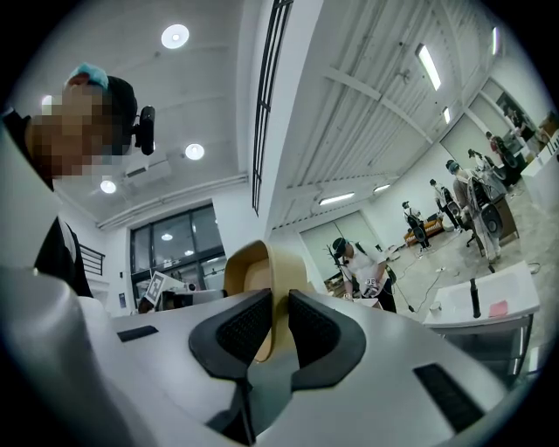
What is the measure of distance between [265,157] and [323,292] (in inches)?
146.62

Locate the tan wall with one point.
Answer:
[263, 267]

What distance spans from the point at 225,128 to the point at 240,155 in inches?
35.50

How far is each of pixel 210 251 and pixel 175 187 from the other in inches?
96.29

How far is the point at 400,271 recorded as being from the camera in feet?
9.142

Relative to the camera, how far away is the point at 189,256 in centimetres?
344.9

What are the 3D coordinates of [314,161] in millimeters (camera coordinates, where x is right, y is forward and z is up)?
(546, 2050, 1083)

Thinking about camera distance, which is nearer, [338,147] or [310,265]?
[338,147]

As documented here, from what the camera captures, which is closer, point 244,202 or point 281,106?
point 281,106

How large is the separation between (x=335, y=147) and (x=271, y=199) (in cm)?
140.4

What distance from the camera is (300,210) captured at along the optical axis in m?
3.637

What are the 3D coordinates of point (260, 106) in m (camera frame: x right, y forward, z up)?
(-0.335, 1.696, 1.920)

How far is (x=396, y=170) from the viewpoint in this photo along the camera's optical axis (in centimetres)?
375.5

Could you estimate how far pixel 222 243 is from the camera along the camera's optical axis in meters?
3.625

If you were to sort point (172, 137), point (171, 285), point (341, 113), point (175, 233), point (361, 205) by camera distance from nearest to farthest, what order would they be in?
point (171, 285) < point (341, 113) < point (172, 137) < point (175, 233) < point (361, 205)

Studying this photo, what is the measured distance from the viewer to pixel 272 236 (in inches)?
157.79

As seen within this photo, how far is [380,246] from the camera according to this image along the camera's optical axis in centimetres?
462.8

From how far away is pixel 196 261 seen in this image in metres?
3.450
